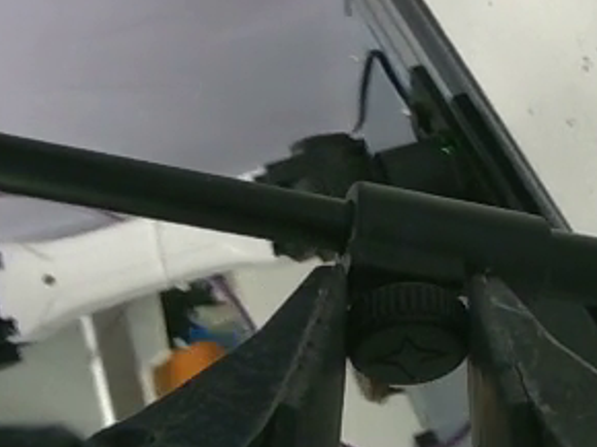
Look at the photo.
pixel (x=431, y=248) → pixel (x=359, y=97) length (centimetres)	75
pixel (x=532, y=27) → pixel (x=243, y=404) length (centimetres)	40
pixel (x=359, y=40) → pixel (x=17, y=342) length (centimetres)	44
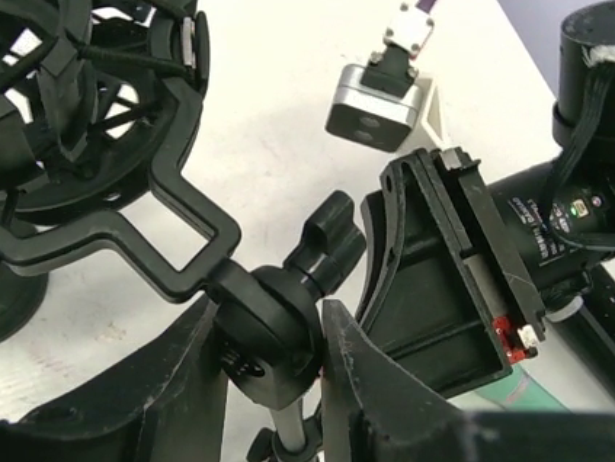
pixel (x=479, y=32) → pixel (x=320, y=6) length (centimetres)	21
pixel (x=247, y=250) → pixel (x=572, y=387) length (centimetres)	34
pixel (x=553, y=146) → pixel (x=513, y=236) length (centimetres)	47
